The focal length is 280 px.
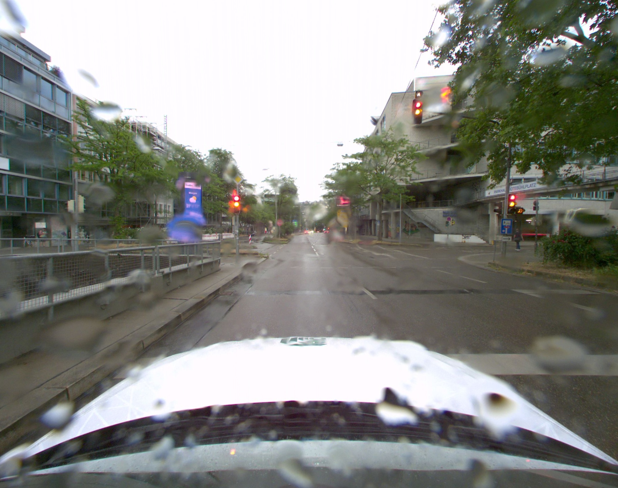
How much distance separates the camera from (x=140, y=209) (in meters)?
40.6

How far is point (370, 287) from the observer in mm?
7989

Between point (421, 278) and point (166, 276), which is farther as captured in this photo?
point (421, 278)

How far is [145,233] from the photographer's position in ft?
104

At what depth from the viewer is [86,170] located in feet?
82.9

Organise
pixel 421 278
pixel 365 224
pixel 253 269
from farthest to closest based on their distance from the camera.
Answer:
pixel 365 224 → pixel 253 269 → pixel 421 278

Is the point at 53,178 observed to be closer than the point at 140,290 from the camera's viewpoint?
No

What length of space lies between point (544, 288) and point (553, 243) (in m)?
3.98

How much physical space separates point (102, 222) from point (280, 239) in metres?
23.3

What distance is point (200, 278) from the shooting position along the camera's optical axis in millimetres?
8268

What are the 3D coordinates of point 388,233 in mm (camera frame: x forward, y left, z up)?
(52489, -14792, 1995)

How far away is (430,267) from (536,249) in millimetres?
3864

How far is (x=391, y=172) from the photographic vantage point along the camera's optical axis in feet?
124

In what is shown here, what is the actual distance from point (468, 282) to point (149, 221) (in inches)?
1779

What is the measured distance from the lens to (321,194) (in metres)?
47.2

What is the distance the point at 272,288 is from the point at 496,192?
2991 cm

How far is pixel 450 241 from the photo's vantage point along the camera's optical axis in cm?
3662

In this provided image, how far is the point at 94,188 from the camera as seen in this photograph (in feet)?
102

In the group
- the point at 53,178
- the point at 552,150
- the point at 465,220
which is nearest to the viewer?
the point at 552,150

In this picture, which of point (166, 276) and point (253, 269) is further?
point (253, 269)

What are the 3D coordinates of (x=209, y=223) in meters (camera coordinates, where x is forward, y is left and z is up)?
(72.73, 26.55, 5.54)

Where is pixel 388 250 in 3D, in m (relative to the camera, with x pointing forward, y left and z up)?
(24.22, -6.79, -0.57)

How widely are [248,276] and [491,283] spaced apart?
7872 millimetres
